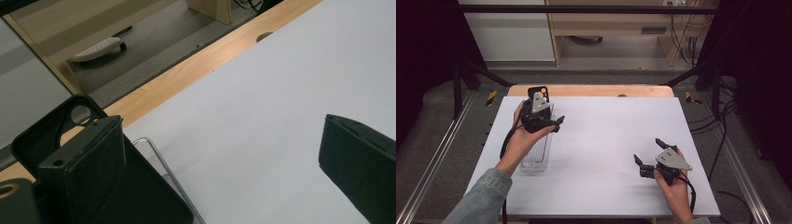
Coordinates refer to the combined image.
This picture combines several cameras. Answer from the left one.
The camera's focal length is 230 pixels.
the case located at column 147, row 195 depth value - 21 cm
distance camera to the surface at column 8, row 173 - 36 cm
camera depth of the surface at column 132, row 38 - 187 cm
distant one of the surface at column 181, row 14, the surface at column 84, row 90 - the surface at column 181, row 14
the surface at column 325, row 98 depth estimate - 29 cm
